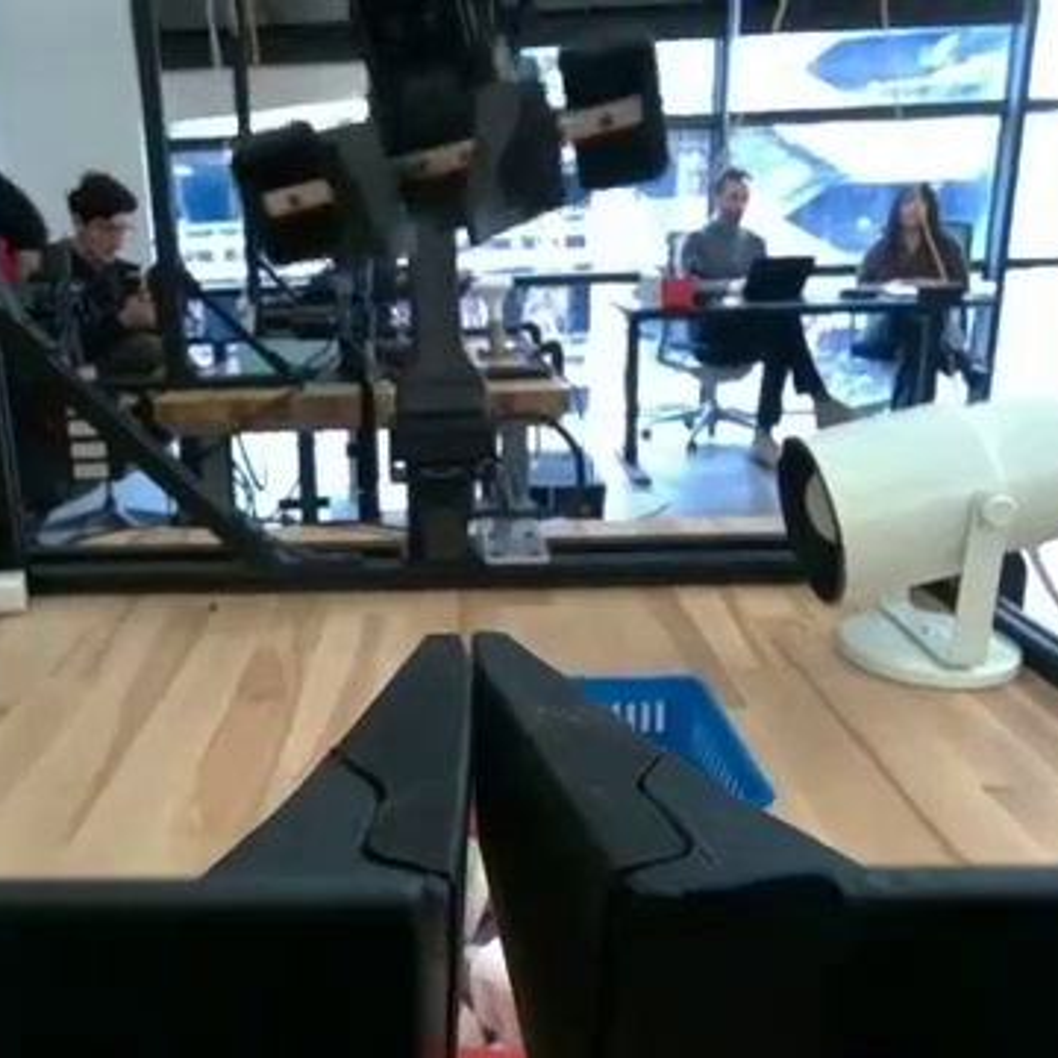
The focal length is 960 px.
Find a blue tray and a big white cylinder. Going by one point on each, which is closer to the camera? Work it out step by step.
Blue tray: at (668, 706), depth: about 46.4 cm
Big white cylinder: at (883, 483), depth: about 54.4 cm
Compare the depths: 46.4 < 54.4
Closer: blue tray
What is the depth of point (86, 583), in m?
0.780
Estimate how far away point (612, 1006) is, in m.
0.061
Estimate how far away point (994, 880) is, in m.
0.037
